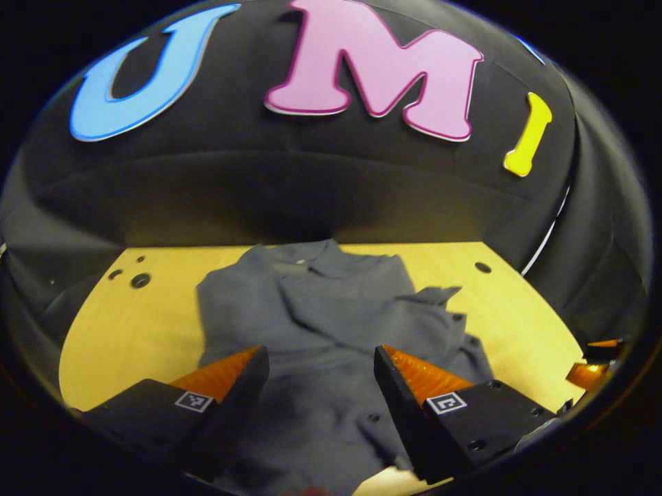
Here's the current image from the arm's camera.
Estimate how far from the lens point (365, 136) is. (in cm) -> 30.6
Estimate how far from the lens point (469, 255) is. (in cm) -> 54.0
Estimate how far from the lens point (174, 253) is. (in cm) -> 44.7
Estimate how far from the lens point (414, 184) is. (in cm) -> 39.3
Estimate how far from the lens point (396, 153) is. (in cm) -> 33.6
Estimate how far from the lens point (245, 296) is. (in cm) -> 32.1
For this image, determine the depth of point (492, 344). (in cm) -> 27.1
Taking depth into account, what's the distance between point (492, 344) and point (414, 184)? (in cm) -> 37.0
